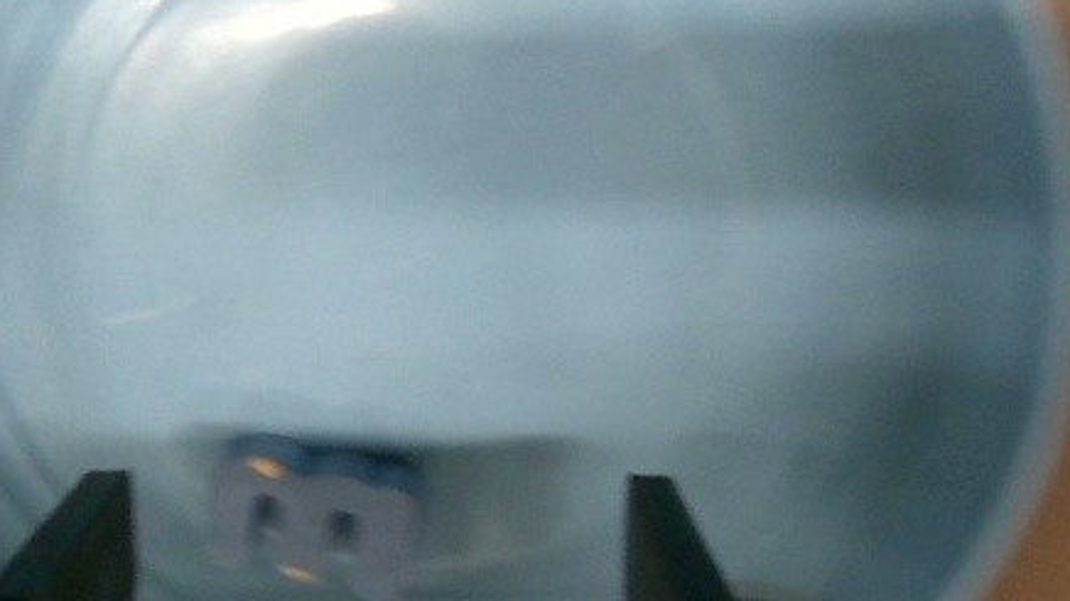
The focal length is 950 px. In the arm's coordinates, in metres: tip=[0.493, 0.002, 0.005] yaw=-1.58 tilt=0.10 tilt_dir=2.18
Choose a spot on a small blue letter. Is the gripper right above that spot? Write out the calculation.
Small blue letter: pixel (312, 516)
Spot straight below the gripper: (378, 536)
Gap right in the picture ≈ -0.012 m
Gap up in the picture ≈ 0.003 m
Picture right, in the arm's axes = (cos(yaw), sin(yaw)) = (cos(-1.58), sin(-1.58)) = (-0.009, -1.000)
Picture up, in the arm's axes = (-sin(yaw), cos(yaw)) = (1.000, -0.009)
Move = gap right × picture right + gap up × picture up = -0.012 × (-0.009, -1.000) + 0.003 × (1.000, -0.009) = (0.003, 0.012) m
Goal = tip + move = (0.493, 0.002) + (0.003, 0.012) = (0.496, 0.014) m
Length of the move = √(0.003² + 0.012²) = 0.012 m
Lined up (within 0.02 m)? 0.012 < 0.02, so yes
